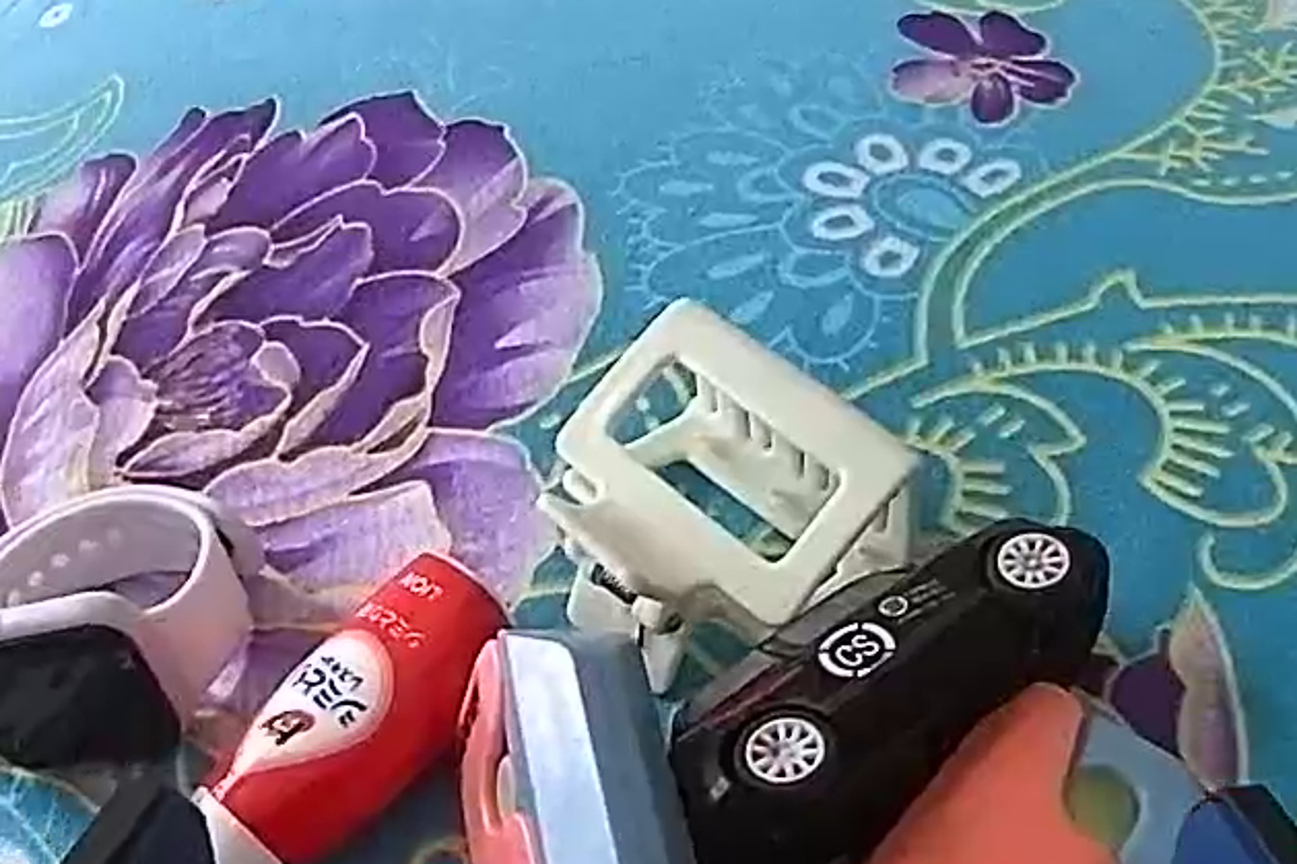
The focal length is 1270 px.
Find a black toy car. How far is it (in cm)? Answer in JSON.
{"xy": [854, 702], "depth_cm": 15.6}
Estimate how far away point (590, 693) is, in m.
0.155
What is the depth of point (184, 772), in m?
0.196
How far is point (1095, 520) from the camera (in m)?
0.205
